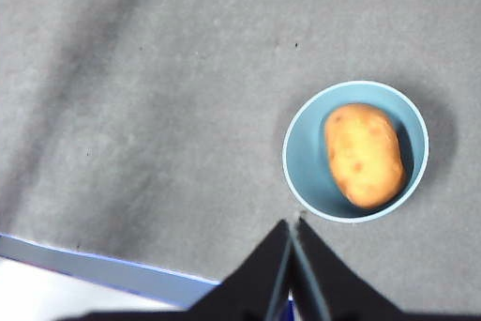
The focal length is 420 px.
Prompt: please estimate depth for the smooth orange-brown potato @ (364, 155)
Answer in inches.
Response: 13.2

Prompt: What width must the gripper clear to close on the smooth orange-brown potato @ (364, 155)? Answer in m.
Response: 0.059

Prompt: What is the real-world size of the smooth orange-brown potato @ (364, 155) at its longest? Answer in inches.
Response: 3.5

